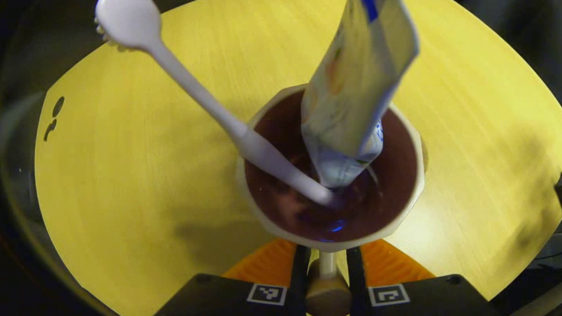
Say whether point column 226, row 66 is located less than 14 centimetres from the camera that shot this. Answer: Nope
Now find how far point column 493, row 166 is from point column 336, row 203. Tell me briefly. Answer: Around 23.6 centimetres.
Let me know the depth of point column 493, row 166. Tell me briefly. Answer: 18.3 centimetres from the camera.
